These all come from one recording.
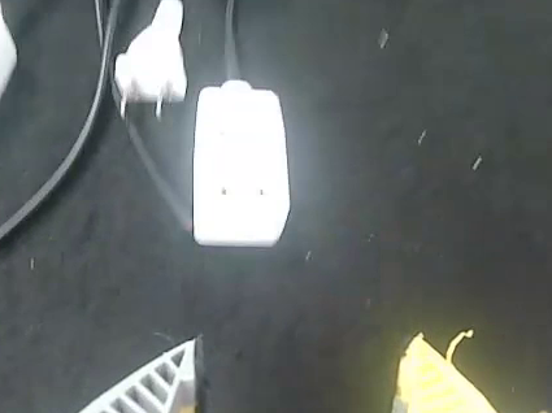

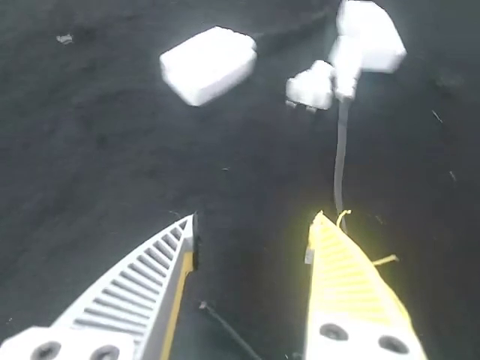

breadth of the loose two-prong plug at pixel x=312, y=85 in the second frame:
1.2 inches
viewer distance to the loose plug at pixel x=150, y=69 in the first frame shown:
8.3 inches
